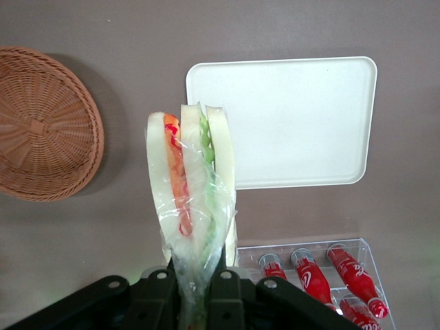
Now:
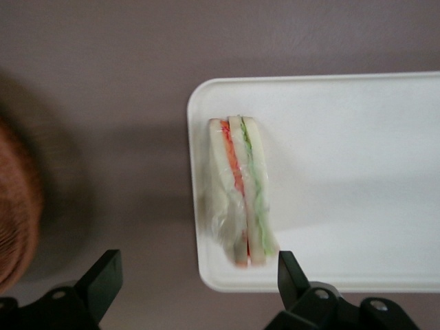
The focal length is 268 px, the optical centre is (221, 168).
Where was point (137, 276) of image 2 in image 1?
hidden
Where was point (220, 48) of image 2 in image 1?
[203, 46]
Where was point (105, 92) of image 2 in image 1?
[140, 71]
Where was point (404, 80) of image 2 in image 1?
[299, 62]
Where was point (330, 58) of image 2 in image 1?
[260, 51]
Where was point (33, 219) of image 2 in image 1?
[102, 141]
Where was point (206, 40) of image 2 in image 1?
[195, 42]
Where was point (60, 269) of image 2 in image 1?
[107, 185]
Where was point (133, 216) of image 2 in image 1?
hidden
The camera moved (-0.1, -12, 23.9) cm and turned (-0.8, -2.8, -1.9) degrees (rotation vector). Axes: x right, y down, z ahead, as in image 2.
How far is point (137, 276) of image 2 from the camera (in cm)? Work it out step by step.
Same point in image 1: hidden, so can't triangulate
Estimated depth ≈ 36.7 cm
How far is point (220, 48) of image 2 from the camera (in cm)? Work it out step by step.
Same point in image 1: (203, 46)
Lens distortion: small
Without the rotation = (203, 46) rotated by (0.8, 2.8, 1.9) degrees = (220, 41)
Parallax in y = 41 − 48 = -7 px, too small to triangulate
Estimated depth ≈ 27.2 cm
